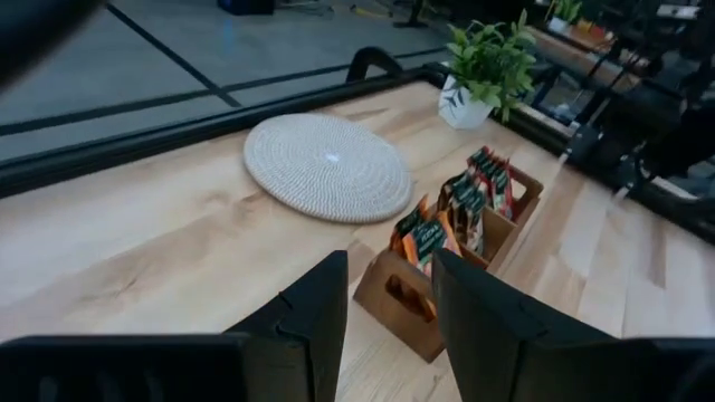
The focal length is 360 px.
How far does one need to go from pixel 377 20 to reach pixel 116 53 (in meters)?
2.72

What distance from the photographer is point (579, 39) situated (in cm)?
181.2

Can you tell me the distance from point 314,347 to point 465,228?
0.907 ft

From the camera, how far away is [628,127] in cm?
57.3

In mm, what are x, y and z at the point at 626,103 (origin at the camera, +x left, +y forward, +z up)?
(-410, 550, 155)

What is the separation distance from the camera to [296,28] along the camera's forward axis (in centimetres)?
301.0

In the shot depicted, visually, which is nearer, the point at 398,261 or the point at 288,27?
the point at 398,261

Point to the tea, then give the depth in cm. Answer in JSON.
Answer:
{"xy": [460, 207], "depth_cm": 31.7}

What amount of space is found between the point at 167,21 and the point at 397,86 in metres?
2.43

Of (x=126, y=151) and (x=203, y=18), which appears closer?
(x=126, y=151)

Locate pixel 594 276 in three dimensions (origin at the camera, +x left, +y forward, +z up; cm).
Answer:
(-26.9, 41.0, -8.2)

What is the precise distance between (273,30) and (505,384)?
316.5cm

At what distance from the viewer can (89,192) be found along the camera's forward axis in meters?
0.30

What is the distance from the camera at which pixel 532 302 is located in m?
0.07

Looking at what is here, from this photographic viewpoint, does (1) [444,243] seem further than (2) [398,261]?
Yes

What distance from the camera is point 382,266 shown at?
26.8cm

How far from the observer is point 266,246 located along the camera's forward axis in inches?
12.17

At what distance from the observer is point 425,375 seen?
0.26m
